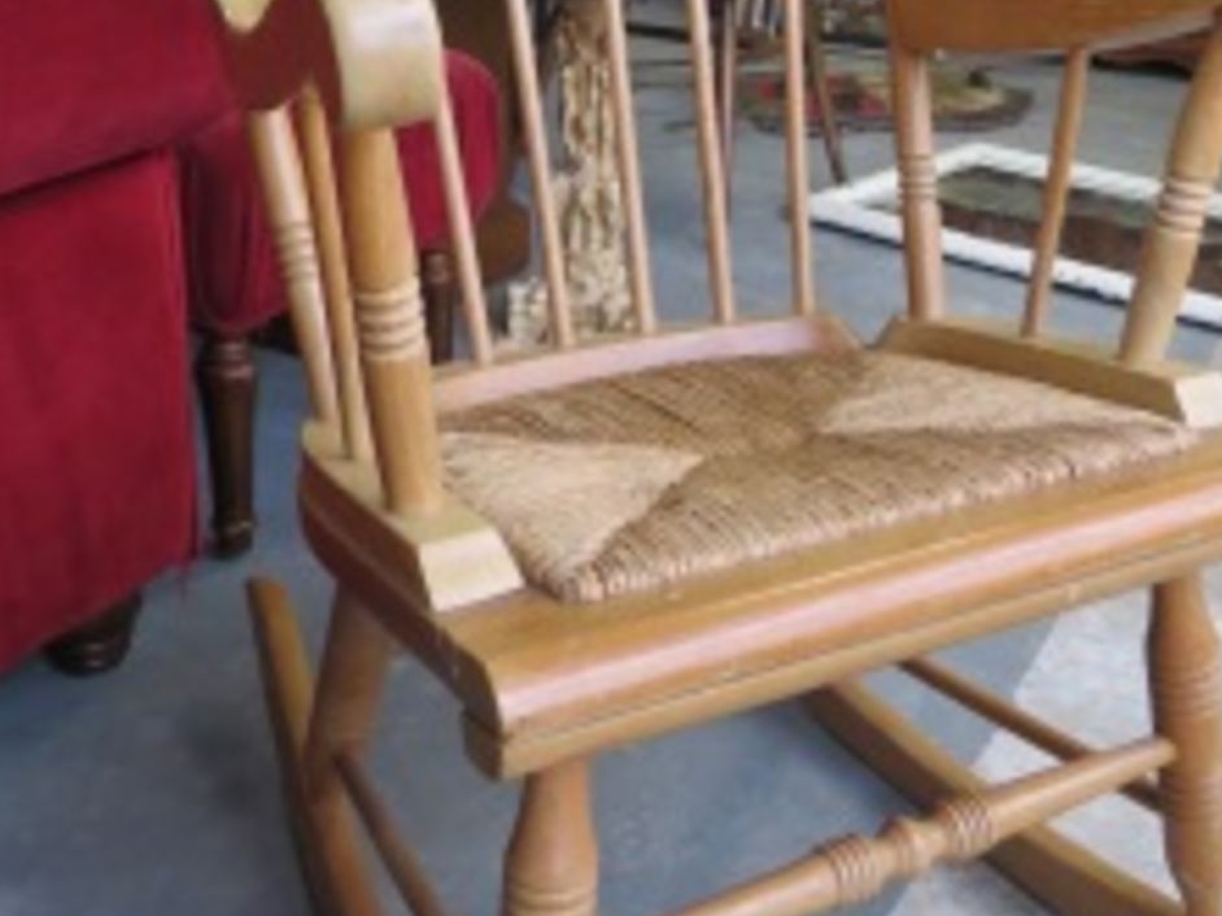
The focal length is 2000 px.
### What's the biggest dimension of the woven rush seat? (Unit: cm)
~38.9 cm

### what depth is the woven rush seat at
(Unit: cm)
~106.4 cm

